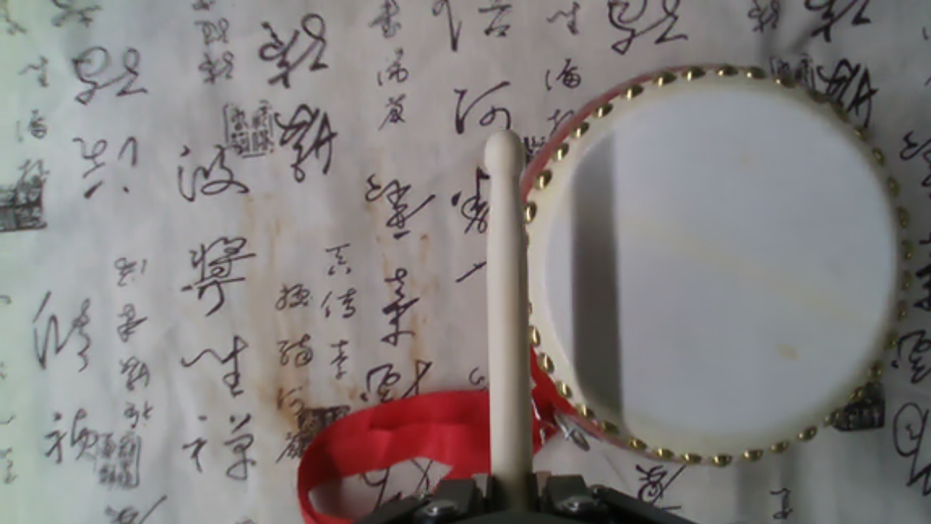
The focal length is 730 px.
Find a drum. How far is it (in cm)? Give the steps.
Location: (719, 252)
Opposite edges: (706, 67), (731, 461)
Apparent span = √((731 − 706)² + (461 − 67)²) = 395 px
True span ≈ 16.3 cm
Distance from the camera = focal length × true span / apparent span = 730 × 16.3 / 395 = 30.1 cm
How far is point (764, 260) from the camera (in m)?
0.29
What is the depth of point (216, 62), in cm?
41.5
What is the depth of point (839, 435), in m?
0.41
